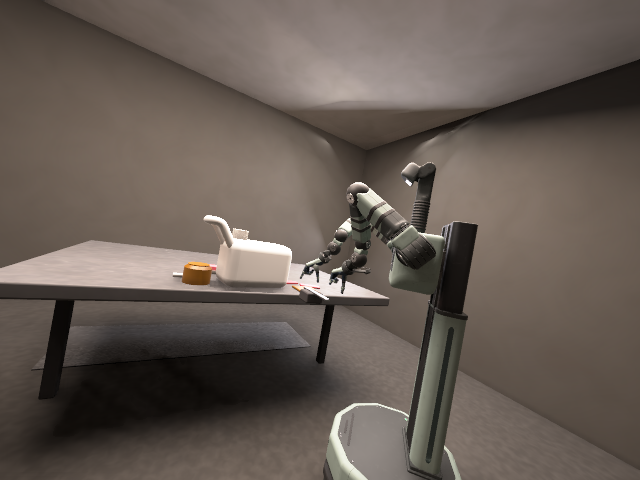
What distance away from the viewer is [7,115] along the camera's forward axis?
2.152m

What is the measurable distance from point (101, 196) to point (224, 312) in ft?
5.765

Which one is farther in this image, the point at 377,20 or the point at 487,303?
the point at 487,303

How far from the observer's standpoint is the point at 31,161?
2.249m

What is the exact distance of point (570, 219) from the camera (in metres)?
1.908

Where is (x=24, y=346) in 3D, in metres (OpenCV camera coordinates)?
(-1.931, 0.696, 1.593)

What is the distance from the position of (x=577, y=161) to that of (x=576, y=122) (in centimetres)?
33.2

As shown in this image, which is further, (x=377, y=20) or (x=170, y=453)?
(x=377, y=20)

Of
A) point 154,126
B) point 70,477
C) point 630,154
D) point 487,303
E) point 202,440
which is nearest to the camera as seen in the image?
point 70,477

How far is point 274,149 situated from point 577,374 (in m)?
3.716

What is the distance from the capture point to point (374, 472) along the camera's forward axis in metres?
0.872

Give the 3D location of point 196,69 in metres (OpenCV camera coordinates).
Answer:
(-1.416, -1.955, 2.794)

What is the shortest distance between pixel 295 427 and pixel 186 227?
97.41 inches

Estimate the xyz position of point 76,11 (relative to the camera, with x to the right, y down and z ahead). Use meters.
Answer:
(-2.243, -2.105, 2.245)

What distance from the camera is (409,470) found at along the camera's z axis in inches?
35.31

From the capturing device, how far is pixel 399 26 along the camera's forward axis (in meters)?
1.815

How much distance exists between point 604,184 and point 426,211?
184.2 centimetres

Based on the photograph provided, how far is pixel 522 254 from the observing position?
6.998 feet

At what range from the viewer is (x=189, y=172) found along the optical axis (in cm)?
289.7

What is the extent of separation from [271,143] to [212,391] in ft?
9.617

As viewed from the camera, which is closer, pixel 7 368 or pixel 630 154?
pixel 7 368

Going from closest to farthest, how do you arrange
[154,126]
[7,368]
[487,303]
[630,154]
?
[7,368] → [630,154] → [487,303] → [154,126]

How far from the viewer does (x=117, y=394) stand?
4.375 feet
